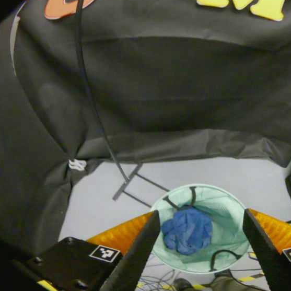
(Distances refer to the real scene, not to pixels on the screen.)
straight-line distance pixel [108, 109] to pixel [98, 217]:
71 cm
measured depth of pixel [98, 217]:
94 cm
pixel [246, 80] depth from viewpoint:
55 cm
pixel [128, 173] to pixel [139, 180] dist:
9 cm
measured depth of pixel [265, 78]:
51 cm
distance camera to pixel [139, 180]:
111 cm
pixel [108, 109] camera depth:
80 cm
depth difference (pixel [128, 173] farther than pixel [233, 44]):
71 cm
